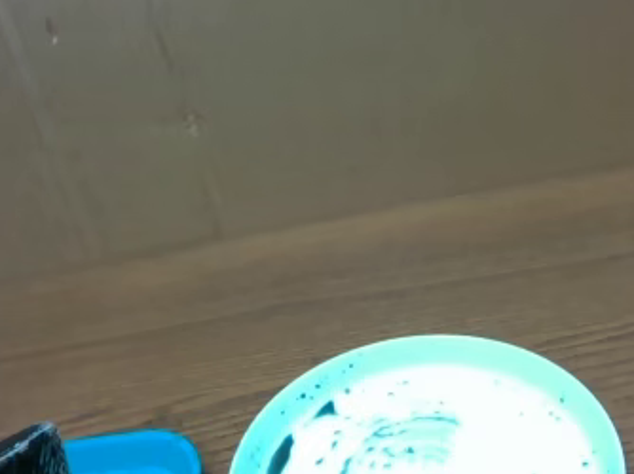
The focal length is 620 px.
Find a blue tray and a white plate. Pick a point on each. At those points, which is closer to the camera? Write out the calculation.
Blue tray: pixel (133, 469), depth ≈ 36.2 cm
White plate: pixel (429, 463), depth ≈ 31.2 cm
Depths: 31.2 < 36.2
Answer: white plate
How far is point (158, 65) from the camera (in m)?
0.572
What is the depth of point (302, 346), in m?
0.447
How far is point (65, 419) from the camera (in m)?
0.426
